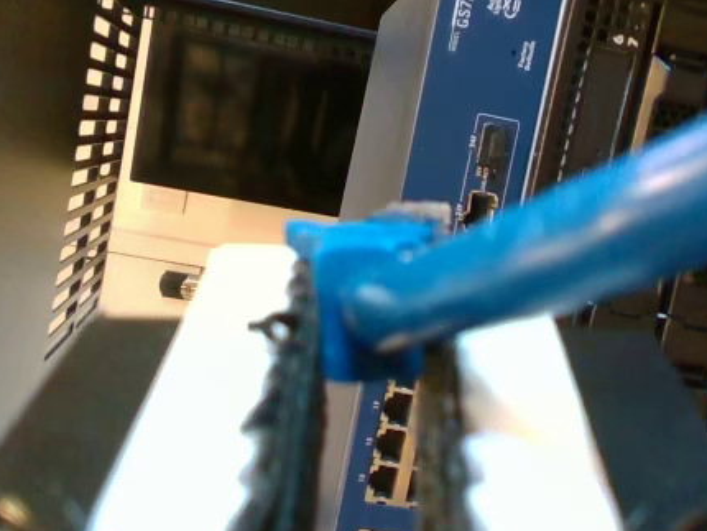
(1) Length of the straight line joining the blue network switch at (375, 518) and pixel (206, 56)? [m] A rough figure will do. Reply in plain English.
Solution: Between the blue network switch at (375, 518) and pixel (206, 56), the distance is 2.2 m.
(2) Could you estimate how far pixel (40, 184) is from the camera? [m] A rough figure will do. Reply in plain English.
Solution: The image puts pixel (40, 184) at a depth of 0.5 m.
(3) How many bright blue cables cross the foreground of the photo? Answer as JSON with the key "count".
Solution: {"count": 1}
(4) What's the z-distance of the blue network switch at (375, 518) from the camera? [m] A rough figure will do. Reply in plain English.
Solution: In this image, the depth of the blue network switch at (375, 518) is roughly 0.4 m.
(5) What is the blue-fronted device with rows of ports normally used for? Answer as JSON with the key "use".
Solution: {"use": "connecting devices together on a wired network"}
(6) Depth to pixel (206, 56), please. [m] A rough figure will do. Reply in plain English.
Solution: The image puts pixel (206, 56) at a depth of 2.4 m.
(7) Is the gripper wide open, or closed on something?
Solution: Closed on something
